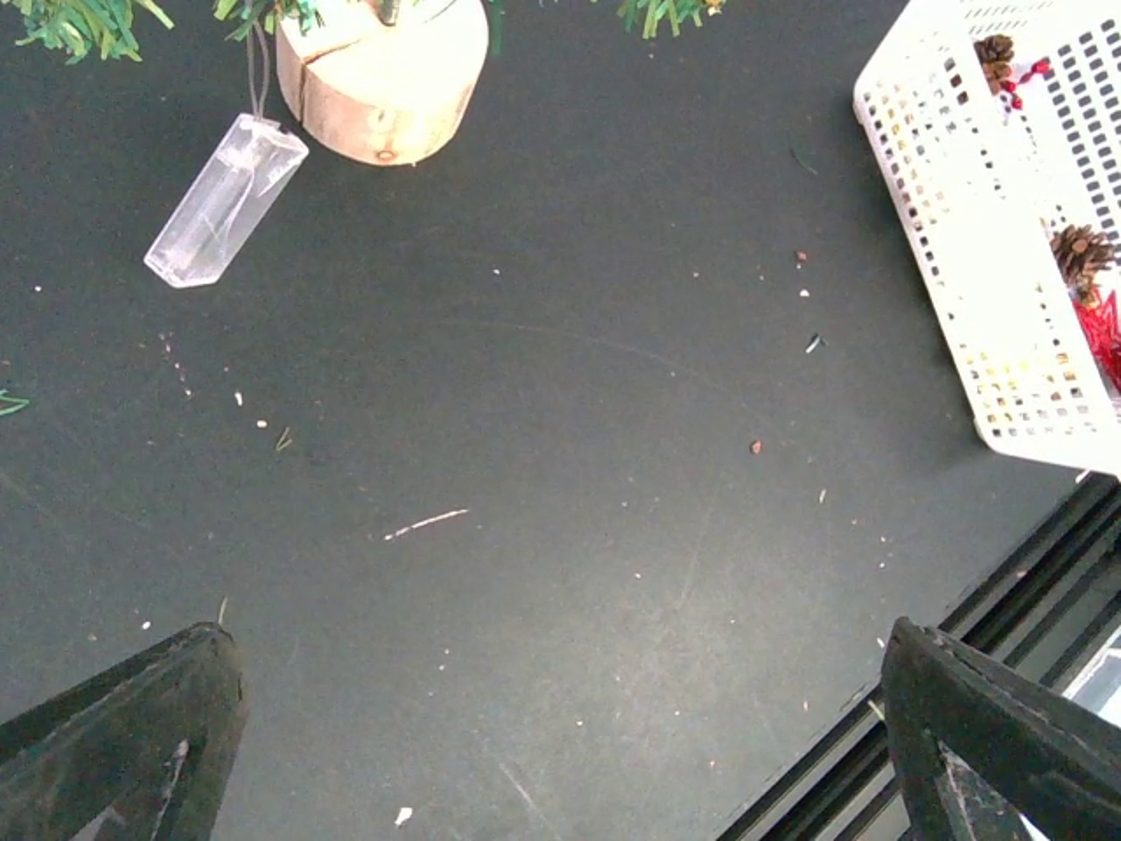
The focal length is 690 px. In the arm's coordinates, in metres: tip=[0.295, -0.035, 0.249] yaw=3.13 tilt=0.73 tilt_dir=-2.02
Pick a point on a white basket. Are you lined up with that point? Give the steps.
White basket: pixel (987, 176)
Spot straight below the gripper: (384, 595)
Offset right in the image ≈ 0.305 m
Offset up in the image ≈ 0.230 m
Image right, in the arm's axes = (cos(yaw), sin(yaw)) = (cos(3.13), sin(3.13)) = (-1.000, 0.012)
Image up, in the arm's axes = (-sin(yaw), cos(yaw)) = (-0.012, -1.000)
Move = offset right · image right + offset up · image up = 0.305 · (-1.000, 0.012) + 0.230 · (-0.012, -1.000) = (-0.308, -0.226) m
New position = tip + move = (0.295, -0.035) + (-0.308, -0.226) = (-0.013, -0.261) m
Distance to move = √((-0.308)² + (-0.226)²) = 0.382 m
Lined up (within 0.02 m)? 0.382 ≥ 0.02, so no
